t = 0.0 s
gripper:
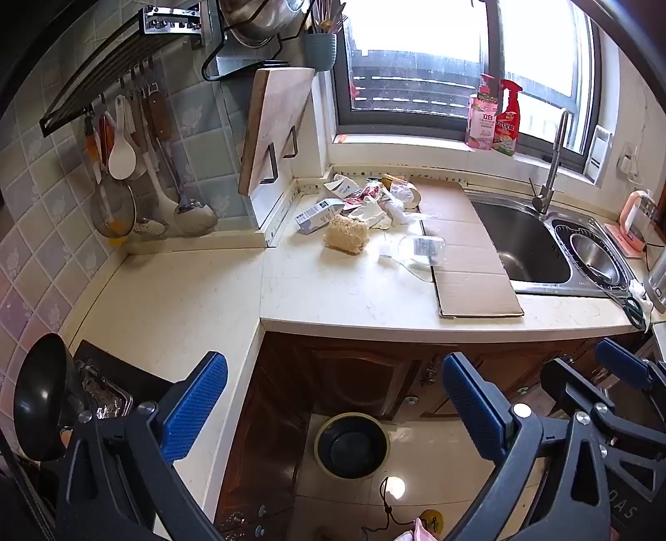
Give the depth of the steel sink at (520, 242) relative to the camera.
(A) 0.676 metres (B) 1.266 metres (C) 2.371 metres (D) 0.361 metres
A
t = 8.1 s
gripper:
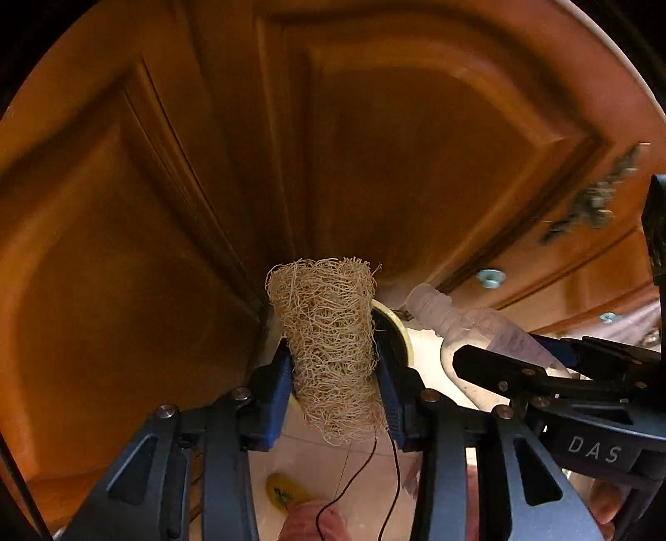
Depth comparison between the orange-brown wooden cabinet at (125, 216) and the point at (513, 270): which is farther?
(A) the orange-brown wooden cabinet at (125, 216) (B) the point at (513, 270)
B
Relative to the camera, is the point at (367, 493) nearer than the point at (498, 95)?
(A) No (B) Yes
A
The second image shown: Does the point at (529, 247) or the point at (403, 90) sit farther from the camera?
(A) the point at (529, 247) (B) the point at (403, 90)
A
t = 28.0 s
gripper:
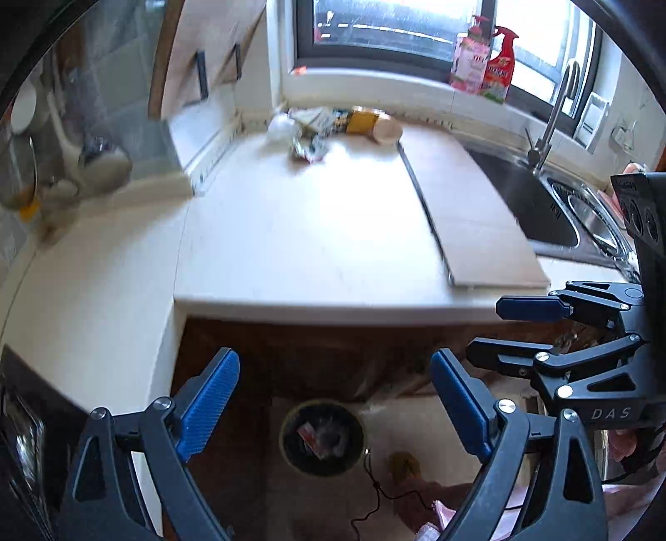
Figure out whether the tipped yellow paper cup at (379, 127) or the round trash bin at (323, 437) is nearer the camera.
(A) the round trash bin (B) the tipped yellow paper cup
B
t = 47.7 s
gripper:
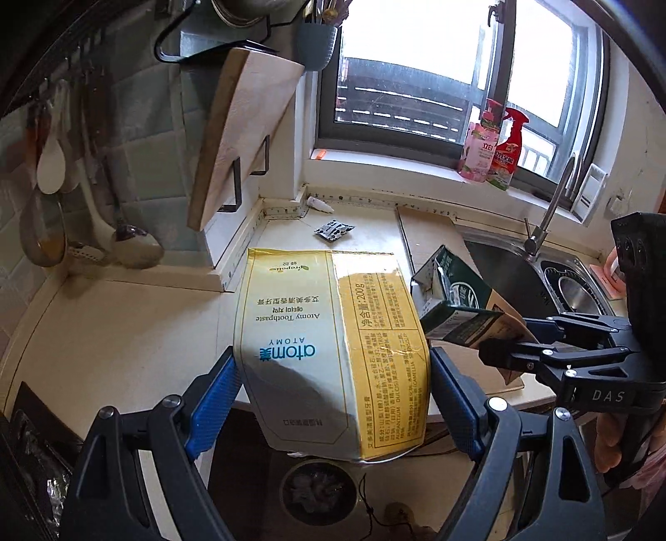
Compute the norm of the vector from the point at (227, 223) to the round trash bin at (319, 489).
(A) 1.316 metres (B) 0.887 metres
B
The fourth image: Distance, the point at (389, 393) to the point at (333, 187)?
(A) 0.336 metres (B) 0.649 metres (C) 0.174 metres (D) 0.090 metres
B
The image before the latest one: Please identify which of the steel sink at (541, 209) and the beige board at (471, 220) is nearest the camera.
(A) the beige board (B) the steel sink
A
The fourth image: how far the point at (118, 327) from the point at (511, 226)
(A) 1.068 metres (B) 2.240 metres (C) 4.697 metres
A
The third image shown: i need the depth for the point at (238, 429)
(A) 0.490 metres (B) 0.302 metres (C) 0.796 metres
A
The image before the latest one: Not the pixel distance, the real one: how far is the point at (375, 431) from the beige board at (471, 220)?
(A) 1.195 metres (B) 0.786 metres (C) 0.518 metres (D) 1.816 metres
B
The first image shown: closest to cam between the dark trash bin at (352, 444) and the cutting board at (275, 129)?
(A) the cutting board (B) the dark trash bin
A
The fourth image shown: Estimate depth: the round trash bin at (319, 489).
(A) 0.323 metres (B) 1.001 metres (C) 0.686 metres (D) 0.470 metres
C
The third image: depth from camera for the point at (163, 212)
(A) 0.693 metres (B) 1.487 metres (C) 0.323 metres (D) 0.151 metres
C
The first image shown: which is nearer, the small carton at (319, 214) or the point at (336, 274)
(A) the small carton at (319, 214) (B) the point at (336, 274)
B
